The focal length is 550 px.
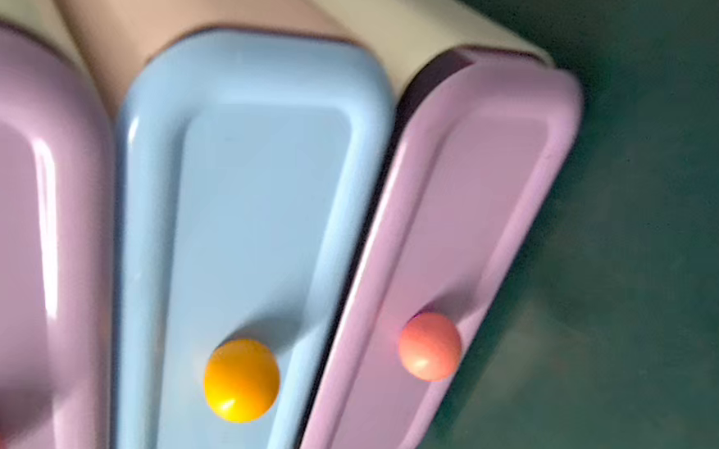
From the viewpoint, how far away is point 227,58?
4.94 inches

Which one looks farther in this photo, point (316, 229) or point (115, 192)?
point (316, 229)

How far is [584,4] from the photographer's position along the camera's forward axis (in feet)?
0.66

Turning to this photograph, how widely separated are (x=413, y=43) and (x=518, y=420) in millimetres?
149

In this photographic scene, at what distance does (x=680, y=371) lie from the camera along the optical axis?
0.581 ft

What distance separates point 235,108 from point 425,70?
60 millimetres

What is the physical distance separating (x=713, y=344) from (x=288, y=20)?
0.15 meters

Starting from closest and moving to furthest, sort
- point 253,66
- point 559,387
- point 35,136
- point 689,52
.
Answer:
1. point 35,136
2. point 253,66
3. point 689,52
4. point 559,387

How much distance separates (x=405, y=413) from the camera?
23.8 cm

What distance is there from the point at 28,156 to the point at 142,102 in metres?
0.03

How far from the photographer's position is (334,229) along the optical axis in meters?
0.16

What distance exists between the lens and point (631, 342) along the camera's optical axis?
190 mm

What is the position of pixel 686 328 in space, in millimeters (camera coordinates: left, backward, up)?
(-101, -175, -31)

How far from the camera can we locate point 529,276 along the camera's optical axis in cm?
22.3

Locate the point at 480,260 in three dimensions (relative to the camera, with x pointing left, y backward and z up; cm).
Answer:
(-4.4, -20.5, -1.3)

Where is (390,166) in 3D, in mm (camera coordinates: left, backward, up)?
(-9, -162, 15)

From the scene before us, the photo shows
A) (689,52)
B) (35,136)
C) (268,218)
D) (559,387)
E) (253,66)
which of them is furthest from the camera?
(559,387)

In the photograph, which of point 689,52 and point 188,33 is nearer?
point 188,33

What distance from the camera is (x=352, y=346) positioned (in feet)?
0.64

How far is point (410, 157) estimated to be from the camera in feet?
0.53

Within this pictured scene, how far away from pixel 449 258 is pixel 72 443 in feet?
0.43

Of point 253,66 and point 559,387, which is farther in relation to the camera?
point 559,387
